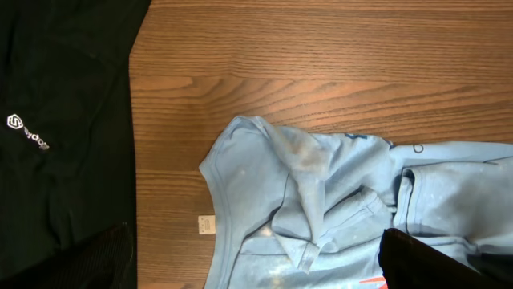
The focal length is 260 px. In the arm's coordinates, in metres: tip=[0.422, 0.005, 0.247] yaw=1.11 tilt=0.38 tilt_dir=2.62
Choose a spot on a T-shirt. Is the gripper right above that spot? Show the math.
T-shirt: pixel (313, 189)
Spot straight below the gripper: (252, 155)
Error right in the image ≈ 0.071 m
Error up in the image ≈ -0.034 m
Image right, in the arm's axes = (cos(yaw), sin(yaw)) = (cos(1.11), sin(1.11)) = (0.445, 0.896)
Image up, in the arm's axes = (-sin(yaw), cos(yaw)) = (-0.896, 0.445)
Move = error right × image right + error up × image up = 0.071 × (0.445, 0.896) + (-0.034) × (-0.896, 0.445) = (0.062, 0.048) m
Target = tip + move = (0.422, 0.005) + (0.062, 0.048) = (0.484, 0.053) m
Distance to move = √(0.062² + 0.048²) = 0.078 m
Lined up (within 0.02 m)? 0.078 ≥ 0.02, so no
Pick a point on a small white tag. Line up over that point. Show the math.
Small white tag: pixel (205, 220)
Spot straight below the gripper: (252, 155)
Error right in the image ≈ -0.063 m
Error up in the image ≈ -0.089 m
Image right, in the arm's axes = (cos(yaw), sin(yaw)) = (cos(1.11), sin(1.11)) = (0.445, 0.896)
Image up, in the arm's axes = (-sin(yaw), cos(yaw)) = (-0.896, 0.445)
Move = error right × image right + error up × image up = -0.063 × (0.445, 0.896) + (-0.089) × (-0.896, 0.445) = (0.052, -0.096) m
Target = tip + move = (0.422, 0.005) + (0.052, -0.096) = (0.474, -0.091) m
Distance to move = √(0.052² + (-0.096)²) = 0.109 m
Lined up before the move (within 0.02 m)? 0.109 ≥ 0.02, so no
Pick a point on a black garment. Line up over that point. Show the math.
Black garment: pixel (68, 37)
Spot straight below the gripper: (252, 155)
Error right in the image ≈ -0.228 m
Error up in the image ≈ 0.146 m
Image right, in the arm's axes = (cos(yaw), sin(yaw)) = (cos(1.11), sin(1.11)) = (0.445, 0.896)
Image up, in the arm's axes = (-sin(yaw), cos(yaw)) = (-0.896, 0.445)
Move = error right × image right + error up × image up = -0.228 × (0.445, 0.896) + 0.146 × (-0.896, 0.445) = (-0.232, -0.139) m
Target = tip + move = (0.422, 0.005) + (-0.232, -0.139) = (0.190, -0.134) m
Distance to move = √((-0.232)² + (-0.139)²) = 0.270 m
Lined up before the move (within 0.02 m)? 0.270 ≥ 0.02, so no
